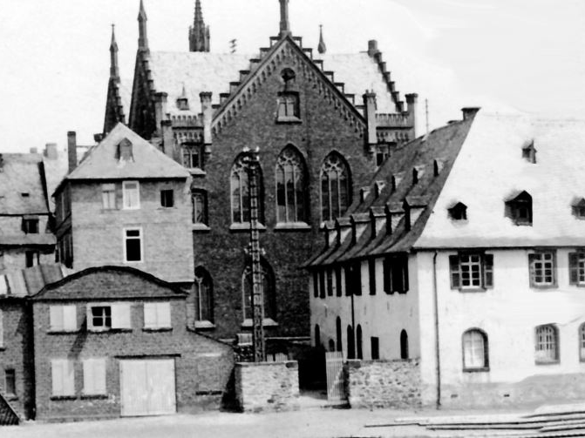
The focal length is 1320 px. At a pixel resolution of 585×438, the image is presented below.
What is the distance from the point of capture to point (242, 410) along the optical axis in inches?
2221

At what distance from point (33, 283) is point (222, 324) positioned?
21036mm

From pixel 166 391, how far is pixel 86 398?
135 inches

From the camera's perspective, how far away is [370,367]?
187ft

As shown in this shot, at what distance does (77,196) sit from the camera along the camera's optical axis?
66386 mm

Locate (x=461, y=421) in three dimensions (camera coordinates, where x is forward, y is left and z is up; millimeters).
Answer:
(50300, -6430, -7690)

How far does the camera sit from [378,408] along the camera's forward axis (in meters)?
56.7

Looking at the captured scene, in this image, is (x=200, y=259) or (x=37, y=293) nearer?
(x=37, y=293)

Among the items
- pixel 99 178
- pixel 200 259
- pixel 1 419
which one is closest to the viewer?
pixel 1 419

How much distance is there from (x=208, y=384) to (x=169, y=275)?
10888 mm

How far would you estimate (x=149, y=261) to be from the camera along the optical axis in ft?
222

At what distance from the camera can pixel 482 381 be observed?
58.4 meters

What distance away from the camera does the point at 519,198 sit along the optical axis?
2410 inches

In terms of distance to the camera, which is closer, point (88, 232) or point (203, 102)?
point (88, 232)

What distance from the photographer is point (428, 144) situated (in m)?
69.9

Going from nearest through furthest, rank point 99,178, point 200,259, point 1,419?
point 1,419 < point 99,178 < point 200,259

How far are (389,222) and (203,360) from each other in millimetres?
11790

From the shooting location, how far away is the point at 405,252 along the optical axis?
5907 cm

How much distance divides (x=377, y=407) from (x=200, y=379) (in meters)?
7.86

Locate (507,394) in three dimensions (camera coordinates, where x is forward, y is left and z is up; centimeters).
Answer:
(5861, -954, -780)

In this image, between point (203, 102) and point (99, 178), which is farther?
point (203, 102)

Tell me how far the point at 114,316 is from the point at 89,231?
33.3ft

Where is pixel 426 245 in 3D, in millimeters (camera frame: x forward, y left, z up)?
(58214, -5905, -1189)
